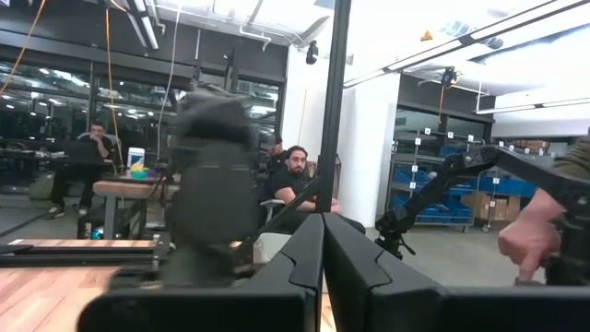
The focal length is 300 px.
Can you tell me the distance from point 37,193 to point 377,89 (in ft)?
15.069

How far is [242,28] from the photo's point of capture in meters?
4.397

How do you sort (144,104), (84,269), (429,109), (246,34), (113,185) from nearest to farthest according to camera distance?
1. (84,269)
2. (113,185)
3. (144,104)
4. (246,34)
5. (429,109)

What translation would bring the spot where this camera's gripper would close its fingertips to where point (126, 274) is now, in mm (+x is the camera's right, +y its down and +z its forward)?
(-198, 97, 217)

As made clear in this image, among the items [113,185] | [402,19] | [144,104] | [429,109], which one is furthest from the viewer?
[429,109]

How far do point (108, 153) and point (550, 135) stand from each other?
6262mm

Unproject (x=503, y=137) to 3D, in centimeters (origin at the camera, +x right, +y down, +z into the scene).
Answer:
(358.6, -54.0, 512.6)

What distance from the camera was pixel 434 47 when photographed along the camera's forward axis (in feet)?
9.794

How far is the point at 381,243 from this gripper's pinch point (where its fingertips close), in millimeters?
910

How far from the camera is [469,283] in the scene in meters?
2.809

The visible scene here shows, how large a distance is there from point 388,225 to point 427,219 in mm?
4267

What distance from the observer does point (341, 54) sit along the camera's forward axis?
31.99 inches

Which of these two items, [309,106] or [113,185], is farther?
[309,106]

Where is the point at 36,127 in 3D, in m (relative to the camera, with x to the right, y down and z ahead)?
(-3.229, -0.512, 3.656)

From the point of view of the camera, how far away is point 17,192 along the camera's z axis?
3585mm

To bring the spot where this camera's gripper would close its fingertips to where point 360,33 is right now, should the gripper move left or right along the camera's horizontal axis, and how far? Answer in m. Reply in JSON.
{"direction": "right", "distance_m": 0.810}

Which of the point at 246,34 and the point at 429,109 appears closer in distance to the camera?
the point at 246,34

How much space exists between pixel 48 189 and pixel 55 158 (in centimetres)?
42.4

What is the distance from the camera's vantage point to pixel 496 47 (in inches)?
136.37

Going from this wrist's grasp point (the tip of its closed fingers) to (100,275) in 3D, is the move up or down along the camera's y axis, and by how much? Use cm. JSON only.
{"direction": "down", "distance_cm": 20.5}

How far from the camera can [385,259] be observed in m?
0.070

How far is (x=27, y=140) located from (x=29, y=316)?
4.335m

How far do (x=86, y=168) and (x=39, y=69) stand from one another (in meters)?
1.384

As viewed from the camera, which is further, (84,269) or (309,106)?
(309,106)

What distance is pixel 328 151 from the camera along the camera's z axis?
817mm

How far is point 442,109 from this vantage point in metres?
5.135

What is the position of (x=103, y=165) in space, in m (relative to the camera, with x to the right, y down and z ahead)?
(-2.346, -0.043, 3.594)
